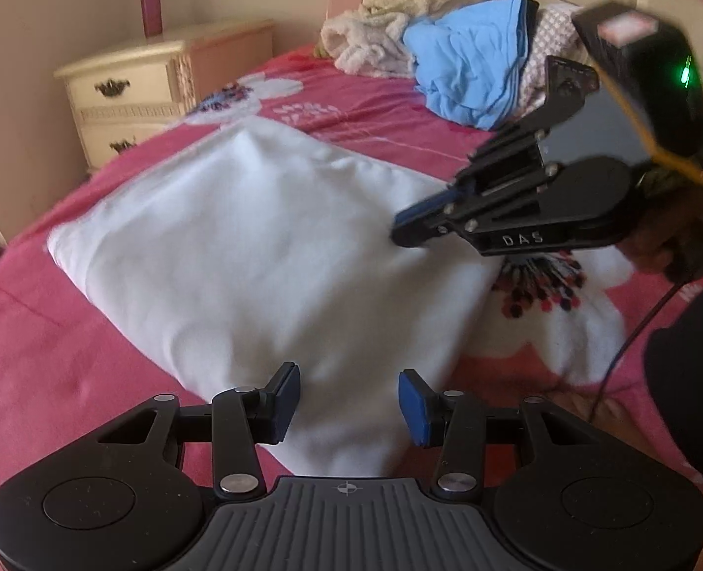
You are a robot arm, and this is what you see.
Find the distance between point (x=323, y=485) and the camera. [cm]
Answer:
6.3 centimeters
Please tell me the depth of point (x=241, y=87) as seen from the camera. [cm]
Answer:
51.3 centimeters
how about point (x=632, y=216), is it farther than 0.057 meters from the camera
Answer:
yes
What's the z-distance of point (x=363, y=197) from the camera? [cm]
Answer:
25.3 centimeters
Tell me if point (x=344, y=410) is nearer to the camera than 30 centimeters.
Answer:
yes
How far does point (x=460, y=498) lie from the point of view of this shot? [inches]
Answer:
2.3 inches
